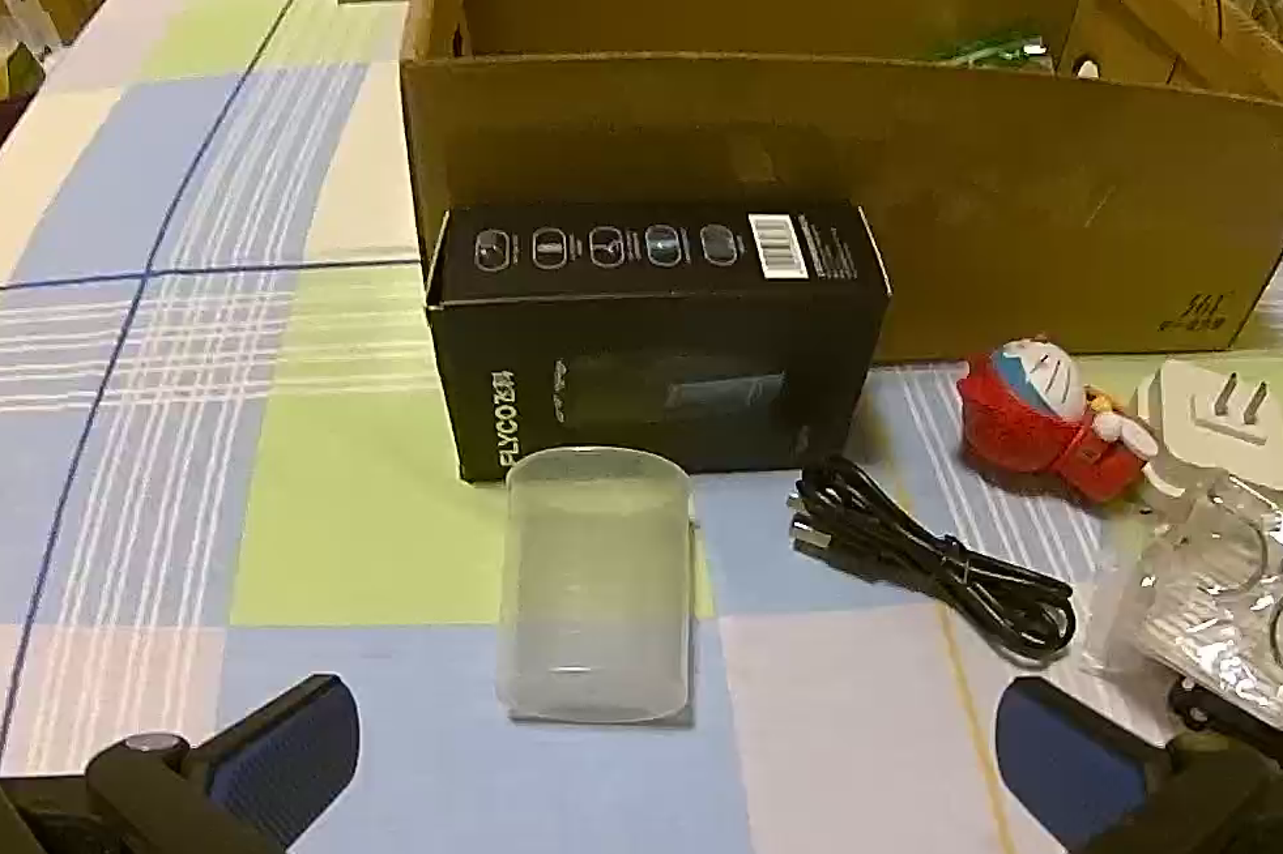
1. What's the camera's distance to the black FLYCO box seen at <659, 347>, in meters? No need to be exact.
Approximately 0.27 m
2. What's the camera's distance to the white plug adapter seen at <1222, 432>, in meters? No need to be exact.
Approximately 0.31 m
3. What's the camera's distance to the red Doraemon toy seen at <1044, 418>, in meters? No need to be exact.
Approximately 0.30 m
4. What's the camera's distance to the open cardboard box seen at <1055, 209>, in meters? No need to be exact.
Approximately 0.31 m
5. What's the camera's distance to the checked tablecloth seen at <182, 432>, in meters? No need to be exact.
Approximately 0.31 m
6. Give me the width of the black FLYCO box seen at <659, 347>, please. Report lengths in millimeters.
Approximately 78 mm
